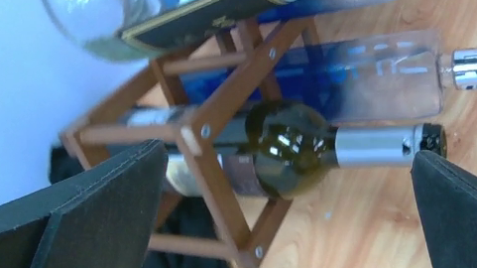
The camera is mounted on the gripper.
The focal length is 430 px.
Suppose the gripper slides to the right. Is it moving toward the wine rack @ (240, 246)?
No.
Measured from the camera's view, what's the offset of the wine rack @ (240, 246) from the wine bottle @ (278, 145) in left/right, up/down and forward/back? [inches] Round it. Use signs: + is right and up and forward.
[-1, -3, 0]
